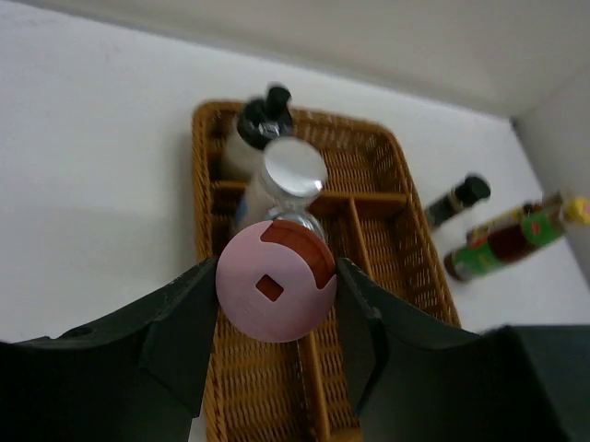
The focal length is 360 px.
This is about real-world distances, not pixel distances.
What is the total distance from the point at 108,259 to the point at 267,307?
0.994 ft

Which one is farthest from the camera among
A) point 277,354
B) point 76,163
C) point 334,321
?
point 76,163

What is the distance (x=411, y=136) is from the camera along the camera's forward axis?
636mm

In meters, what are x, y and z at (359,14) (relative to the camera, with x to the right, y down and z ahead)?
(0.113, -0.338, 0.567)

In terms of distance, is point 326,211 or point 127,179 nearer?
point 127,179

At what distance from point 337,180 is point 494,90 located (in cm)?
48.4

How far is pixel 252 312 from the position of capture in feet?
0.415

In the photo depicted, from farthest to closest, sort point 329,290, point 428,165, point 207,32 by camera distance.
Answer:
1. point 428,165
2. point 207,32
3. point 329,290

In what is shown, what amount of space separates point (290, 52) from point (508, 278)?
51.7cm

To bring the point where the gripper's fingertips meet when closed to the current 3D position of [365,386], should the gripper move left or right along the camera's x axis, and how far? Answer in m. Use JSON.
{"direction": "right", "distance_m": 0.016}

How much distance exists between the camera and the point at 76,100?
43.6cm

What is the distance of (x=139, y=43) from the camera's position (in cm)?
51.2

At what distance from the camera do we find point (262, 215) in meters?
0.327

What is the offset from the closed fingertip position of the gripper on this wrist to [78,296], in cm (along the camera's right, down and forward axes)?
(-19.8, 5.2, 19.6)

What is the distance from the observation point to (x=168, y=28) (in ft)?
1.787

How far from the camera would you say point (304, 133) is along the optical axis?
50.3cm

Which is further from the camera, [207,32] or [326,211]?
[207,32]

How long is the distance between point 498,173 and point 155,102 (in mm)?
619

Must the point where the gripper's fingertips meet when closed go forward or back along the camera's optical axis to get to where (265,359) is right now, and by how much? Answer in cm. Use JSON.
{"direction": "forward", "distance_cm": 22.0}

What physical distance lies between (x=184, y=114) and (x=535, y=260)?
0.614 m

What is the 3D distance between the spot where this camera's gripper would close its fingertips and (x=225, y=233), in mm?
279

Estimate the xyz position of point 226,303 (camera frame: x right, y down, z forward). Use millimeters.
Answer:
(-19, 23, 108)

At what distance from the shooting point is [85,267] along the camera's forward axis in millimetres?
359

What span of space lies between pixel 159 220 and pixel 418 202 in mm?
328

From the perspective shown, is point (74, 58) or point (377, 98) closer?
point (74, 58)

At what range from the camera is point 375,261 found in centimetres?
47.7

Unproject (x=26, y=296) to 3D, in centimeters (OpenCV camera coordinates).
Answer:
(-24.4, 6.5, 33.1)
